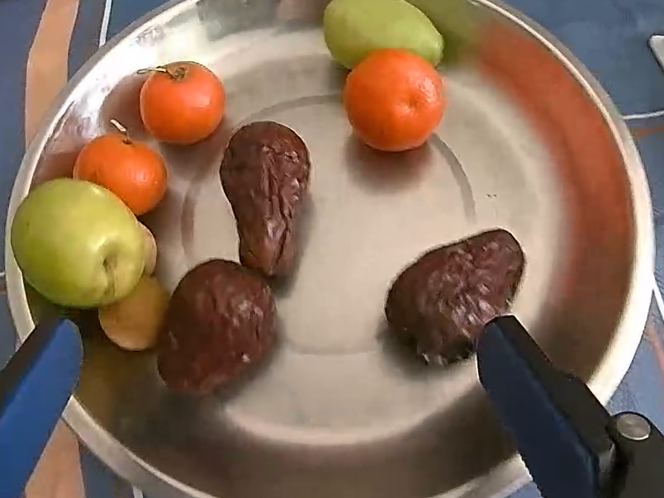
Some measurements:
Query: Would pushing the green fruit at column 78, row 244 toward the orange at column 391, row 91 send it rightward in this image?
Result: yes
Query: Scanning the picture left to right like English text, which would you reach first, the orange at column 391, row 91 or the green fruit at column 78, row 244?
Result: the green fruit
